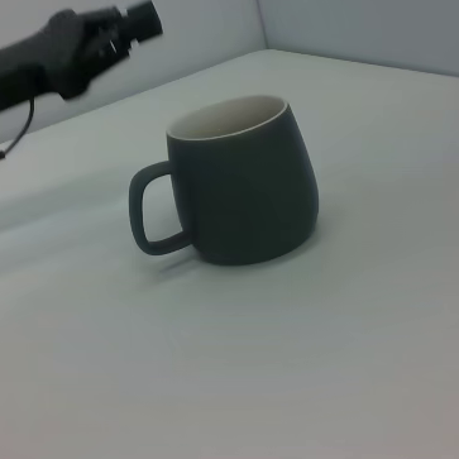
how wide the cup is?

roughly 4.7 in

